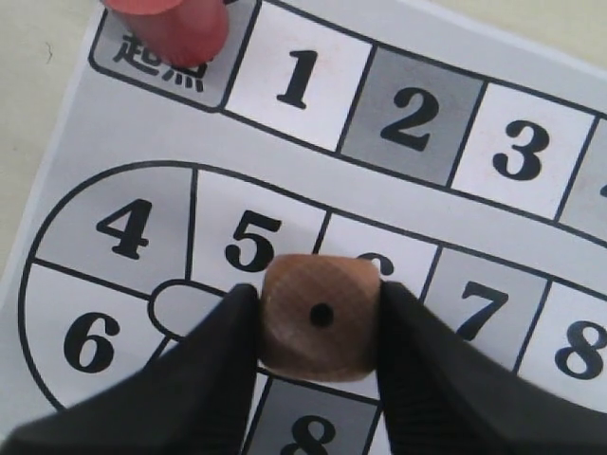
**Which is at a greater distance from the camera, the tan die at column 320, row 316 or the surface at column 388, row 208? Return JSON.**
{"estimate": "surface at column 388, row 208"}

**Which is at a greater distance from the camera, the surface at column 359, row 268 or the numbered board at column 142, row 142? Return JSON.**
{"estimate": "numbered board at column 142, row 142"}

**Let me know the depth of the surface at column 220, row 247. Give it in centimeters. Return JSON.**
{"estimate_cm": 18.3}

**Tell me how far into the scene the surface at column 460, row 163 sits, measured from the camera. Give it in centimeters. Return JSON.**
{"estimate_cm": 18.6}

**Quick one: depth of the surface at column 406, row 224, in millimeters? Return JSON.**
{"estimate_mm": 186}

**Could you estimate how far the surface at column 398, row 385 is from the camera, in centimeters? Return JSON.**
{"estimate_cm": 9.8}

